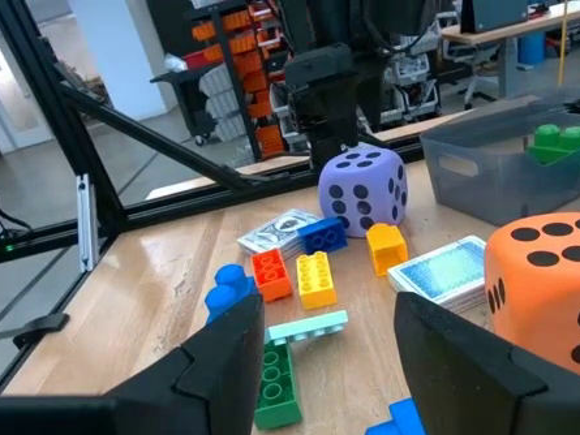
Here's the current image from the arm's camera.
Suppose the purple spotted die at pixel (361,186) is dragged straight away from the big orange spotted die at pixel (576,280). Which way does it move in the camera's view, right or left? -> Left
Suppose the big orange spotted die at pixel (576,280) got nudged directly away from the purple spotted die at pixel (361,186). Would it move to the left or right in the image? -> Right
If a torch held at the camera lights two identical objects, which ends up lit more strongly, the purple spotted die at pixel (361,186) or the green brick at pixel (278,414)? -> The green brick
